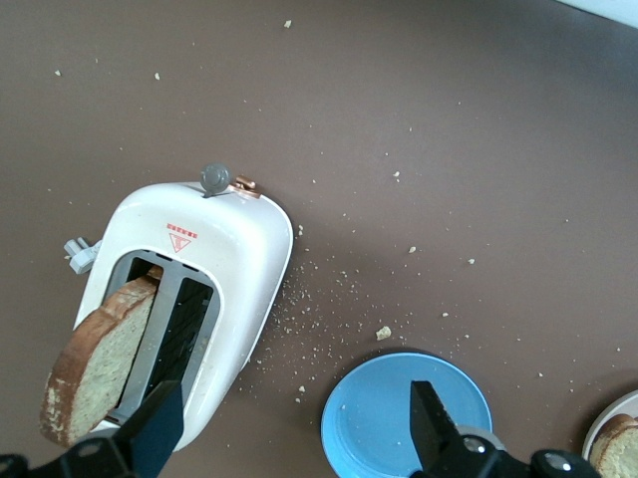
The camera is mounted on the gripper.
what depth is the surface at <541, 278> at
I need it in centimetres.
43.8
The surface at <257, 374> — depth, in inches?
18.7
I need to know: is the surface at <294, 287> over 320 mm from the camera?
yes
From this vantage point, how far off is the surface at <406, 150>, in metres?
0.424
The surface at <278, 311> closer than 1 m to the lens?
yes
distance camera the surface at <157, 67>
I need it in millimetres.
424
